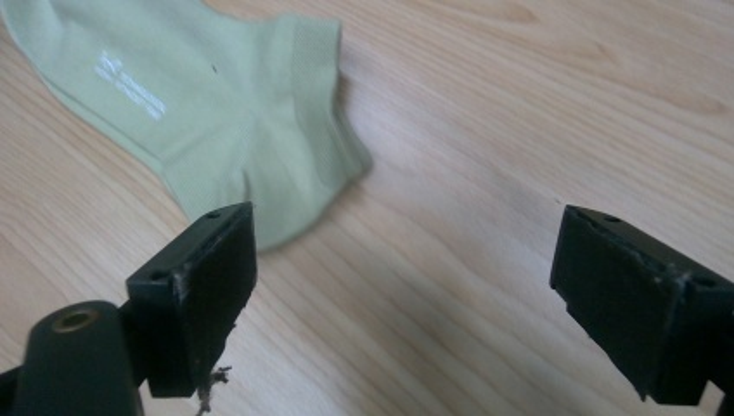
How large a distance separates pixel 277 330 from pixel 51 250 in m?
0.100

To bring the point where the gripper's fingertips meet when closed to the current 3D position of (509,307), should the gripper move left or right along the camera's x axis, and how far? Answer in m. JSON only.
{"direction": "right", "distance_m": 0.043}

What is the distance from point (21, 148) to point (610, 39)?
26.7 centimetres

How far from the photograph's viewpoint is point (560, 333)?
0.435 ft

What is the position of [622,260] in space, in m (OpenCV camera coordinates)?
(0.049, 0.010, 0.072)

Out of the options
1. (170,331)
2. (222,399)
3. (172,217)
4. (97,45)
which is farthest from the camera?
(97,45)

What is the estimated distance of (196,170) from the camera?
155 millimetres

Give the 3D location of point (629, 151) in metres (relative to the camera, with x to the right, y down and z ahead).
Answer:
(0.106, -0.023, 0.151)

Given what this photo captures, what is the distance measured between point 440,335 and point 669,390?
75 mm

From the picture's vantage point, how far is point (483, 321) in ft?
0.443

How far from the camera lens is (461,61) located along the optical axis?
16.7 cm

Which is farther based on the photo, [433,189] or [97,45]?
[97,45]

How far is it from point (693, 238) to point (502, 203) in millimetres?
71

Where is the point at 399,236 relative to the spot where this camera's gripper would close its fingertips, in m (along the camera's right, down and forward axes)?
(0.004, 0.005, 0.033)

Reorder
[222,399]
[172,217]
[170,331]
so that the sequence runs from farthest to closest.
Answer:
[172,217], [222,399], [170,331]

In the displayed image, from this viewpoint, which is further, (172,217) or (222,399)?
(172,217)

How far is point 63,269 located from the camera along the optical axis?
0.487 ft

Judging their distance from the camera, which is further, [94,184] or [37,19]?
[37,19]

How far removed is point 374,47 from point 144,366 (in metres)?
0.152

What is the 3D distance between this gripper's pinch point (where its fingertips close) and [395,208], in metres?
0.037

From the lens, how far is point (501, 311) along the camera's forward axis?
13.6 centimetres

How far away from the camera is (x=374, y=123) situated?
0.160 metres

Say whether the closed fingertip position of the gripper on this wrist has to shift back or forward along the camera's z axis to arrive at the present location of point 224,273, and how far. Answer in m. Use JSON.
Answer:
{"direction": "back", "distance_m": 0.034}

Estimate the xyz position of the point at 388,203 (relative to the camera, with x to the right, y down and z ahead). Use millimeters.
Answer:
(9, -2, 150)

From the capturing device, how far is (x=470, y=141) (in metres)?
0.156

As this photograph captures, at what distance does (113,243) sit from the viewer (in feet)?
0.495

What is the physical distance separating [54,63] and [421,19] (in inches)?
6.84
